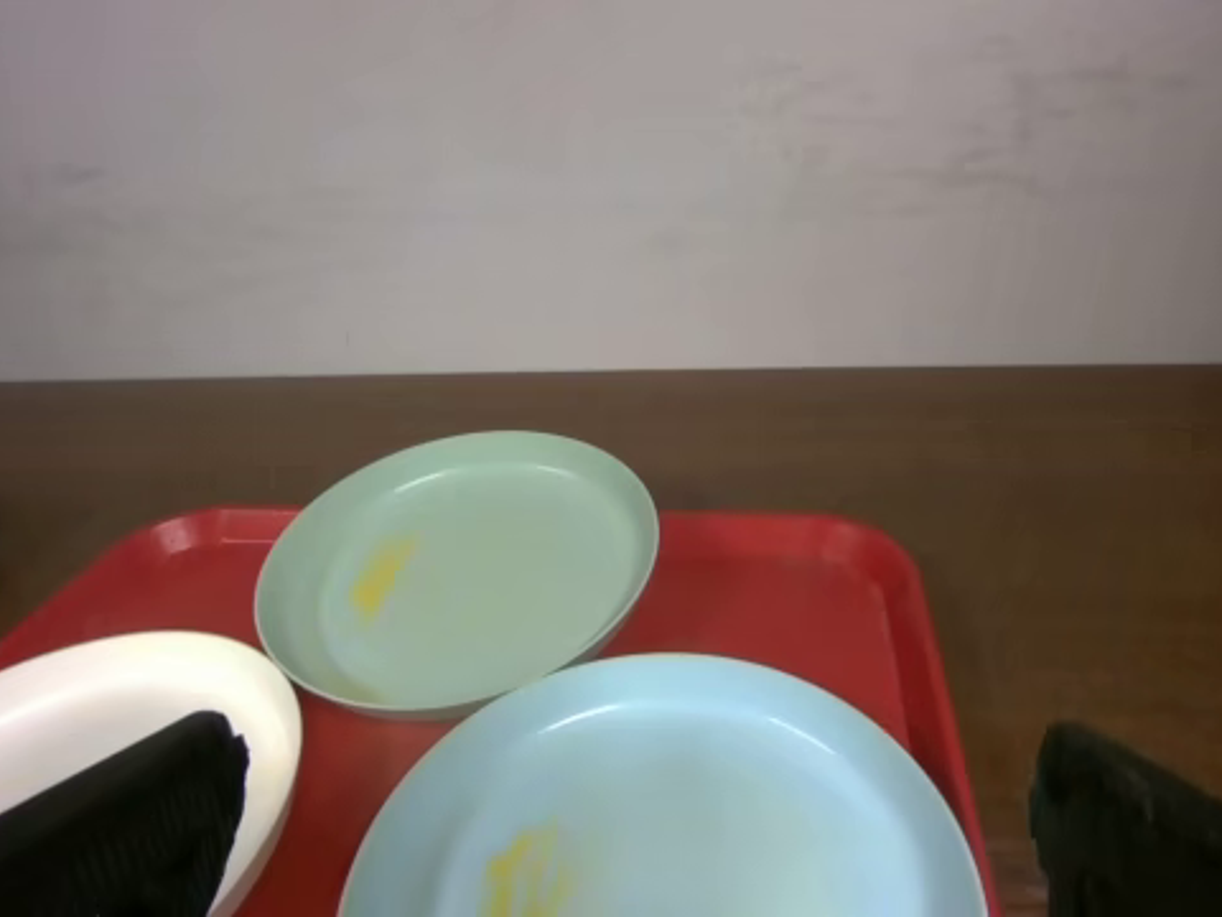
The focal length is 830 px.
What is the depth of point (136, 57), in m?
0.573
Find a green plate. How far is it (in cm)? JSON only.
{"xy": [462, 561], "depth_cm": 40.9}
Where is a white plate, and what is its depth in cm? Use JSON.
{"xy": [31, 739], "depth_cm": 33.3}
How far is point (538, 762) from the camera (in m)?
0.298
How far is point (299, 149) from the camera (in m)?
0.588
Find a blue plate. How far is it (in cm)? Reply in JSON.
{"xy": [665, 780], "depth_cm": 29.1}
